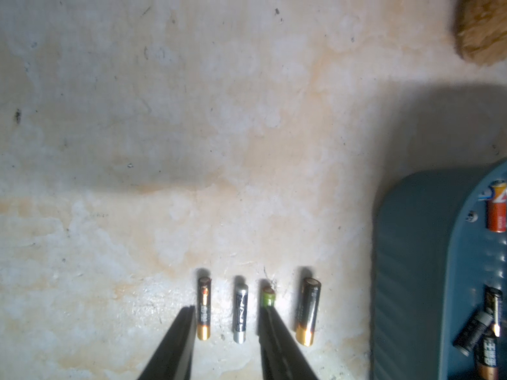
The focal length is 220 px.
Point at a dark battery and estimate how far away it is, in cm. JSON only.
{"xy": [478, 323], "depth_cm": 21.0}
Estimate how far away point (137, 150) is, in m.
0.149
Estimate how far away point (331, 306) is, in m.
0.188
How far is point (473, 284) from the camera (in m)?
0.207
